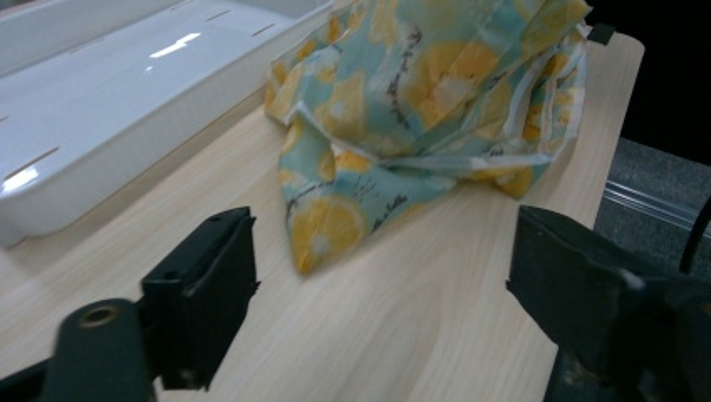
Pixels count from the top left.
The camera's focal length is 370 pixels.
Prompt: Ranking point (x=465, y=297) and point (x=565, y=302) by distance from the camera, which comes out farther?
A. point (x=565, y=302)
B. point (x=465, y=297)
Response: B. point (x=465, y=297)

